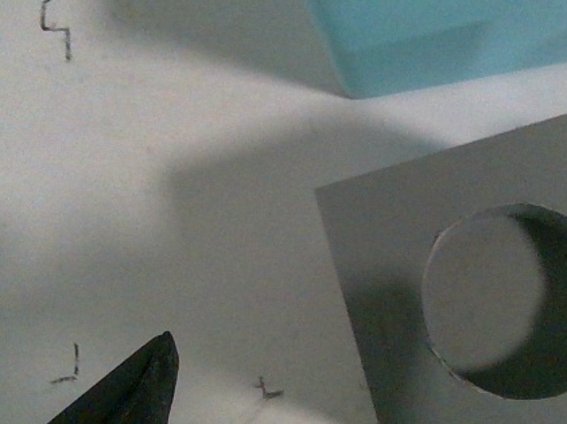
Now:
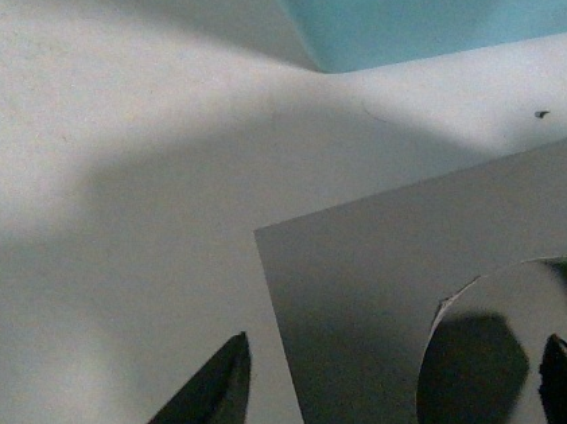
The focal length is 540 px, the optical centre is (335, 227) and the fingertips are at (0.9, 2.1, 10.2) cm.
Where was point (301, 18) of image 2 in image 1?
[339, 59]
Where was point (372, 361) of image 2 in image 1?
[392, 277]
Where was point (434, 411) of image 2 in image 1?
[435, 312]
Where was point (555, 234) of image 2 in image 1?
[510, 189]
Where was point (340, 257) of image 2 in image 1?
[369, 208]
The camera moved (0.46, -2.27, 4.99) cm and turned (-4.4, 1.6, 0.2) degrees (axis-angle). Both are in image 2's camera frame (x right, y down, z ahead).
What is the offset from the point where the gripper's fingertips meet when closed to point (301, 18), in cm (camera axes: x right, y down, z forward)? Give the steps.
Same point in image 1: (339, 59)
Lens distortion: small, but there's too little parallax to triangulate reliably
Estimated depth ≈ 13.8 cm
Right of the camera = (x − centre x) × depth ÷ focal length = (301 − 335) × 13.8 ÷ 540 = -0.9 cm
Down from the camera = (y − centre y) × depth ÷ focal length = (18 − 227) × 13.8 ÷ 540 = -5.3 cm
From the fingertips = (right, down, depth) − fingertips = (-0.9, -5.3, 13.8) − (0.9, 2.1, 10.2) = (-1.8, -7.4, 3.6) cm
Would the fingertips close on that exact spot? no
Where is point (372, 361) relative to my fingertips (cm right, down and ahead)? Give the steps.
Same point in image 1: (392, 277)
Lens distortion: small
Corrected for the turn = (392, 277) rotated by (4.4, -1.6, -0.2) degrees = (377, 235)
Disparity in y = 235 − 361 = -126 px
Pixels from centre = 235 − 227 = 8 px
Depth = (focal length × move down − pixels from centre × move ahead) ÷ disparity = (540 × (-2.27) − 8 × 4.99) ÷ (-126) = (-1225.8 − 39.92) ÷ (-126) = -1265.72 ÷ (-126) = 10.0 cm
Right of the camera = (x − centre x) × depth ÷ focal length = (372 − 335) × 10.0 ÷ 540 = 0.7 cm
Down from the camera = (y − centre y) × depth ÷ focal length = (361 − 227) × 10.0 ÷ 540 = 2.5 cm
From the fingertips = (right, down, depth) − fingertips = (0.7, 2.5, 10.0) − (0.9, 2.1, 10.2) = (-0.2, 0.4, -0.2) cm
Would the fingertips close on that exact spot? yes
